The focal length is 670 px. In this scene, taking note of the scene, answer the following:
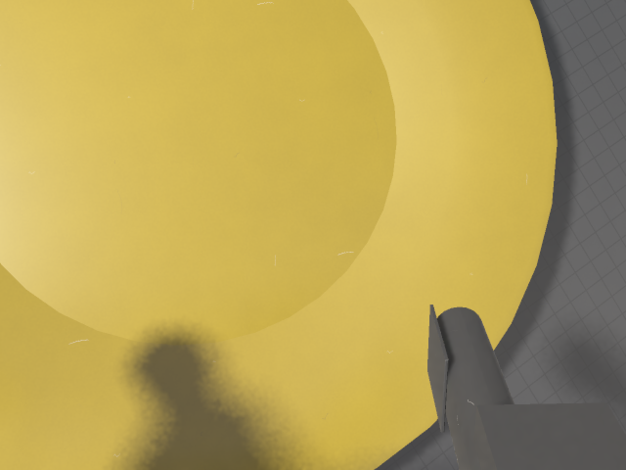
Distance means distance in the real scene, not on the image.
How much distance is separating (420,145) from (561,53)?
74mm

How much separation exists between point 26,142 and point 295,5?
0.10 m

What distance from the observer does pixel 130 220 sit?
0.22 meters

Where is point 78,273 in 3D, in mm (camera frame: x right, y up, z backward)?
(-74, -12, -216)

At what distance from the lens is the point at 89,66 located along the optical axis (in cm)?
22.1

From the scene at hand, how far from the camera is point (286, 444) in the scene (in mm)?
213

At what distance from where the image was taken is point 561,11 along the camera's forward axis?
0.26m

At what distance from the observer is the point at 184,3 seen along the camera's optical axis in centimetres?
22.8

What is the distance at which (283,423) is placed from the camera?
0.706 feet

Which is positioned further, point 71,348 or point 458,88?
point 458,88

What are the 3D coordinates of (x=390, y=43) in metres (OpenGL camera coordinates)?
(0.028, 0.069, -0.239)

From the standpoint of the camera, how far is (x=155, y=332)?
0.719 ft

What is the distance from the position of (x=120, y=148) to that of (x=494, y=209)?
0.13 metres

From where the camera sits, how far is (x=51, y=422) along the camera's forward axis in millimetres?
203

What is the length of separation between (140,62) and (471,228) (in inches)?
4.94

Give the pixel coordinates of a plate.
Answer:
(225, 220)
